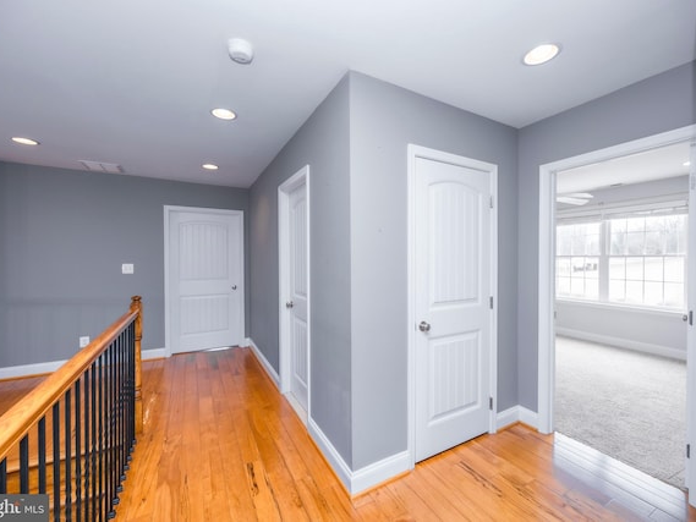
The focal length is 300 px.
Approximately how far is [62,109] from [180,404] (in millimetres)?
2576

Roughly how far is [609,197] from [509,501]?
16.5 ft

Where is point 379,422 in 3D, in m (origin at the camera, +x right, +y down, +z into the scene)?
(0.20, 0.99, 1.85)

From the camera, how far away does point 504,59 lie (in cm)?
166

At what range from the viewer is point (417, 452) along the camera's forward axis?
1989 mm

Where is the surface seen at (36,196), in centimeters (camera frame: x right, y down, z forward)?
(-369, -77, 368)

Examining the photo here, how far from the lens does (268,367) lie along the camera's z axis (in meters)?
3.61

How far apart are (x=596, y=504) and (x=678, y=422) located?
1.55 metres

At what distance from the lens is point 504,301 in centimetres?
242

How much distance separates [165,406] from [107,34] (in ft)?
9.32

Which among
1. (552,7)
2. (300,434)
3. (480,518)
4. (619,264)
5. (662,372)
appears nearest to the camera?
(552,7)

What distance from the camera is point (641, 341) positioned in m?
4.29

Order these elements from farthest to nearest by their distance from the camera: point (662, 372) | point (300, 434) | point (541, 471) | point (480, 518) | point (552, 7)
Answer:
point (662, 372), point (300, 434), point (541, 471), point (480, 518), point (552, 7)

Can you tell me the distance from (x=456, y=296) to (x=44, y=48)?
277cm

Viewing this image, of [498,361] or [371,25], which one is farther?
[498,361]

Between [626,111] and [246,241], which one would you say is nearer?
[626,111]

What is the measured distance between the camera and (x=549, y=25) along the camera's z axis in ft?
4.64

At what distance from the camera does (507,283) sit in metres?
2.44

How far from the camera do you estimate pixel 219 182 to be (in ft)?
14.5

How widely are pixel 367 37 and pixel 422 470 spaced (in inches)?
99.9

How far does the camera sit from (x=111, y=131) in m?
2.65

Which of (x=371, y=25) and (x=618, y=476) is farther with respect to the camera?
(x=618, y=476)

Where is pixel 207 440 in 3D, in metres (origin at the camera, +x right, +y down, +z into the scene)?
(-1.05, 1.35, 2.28)
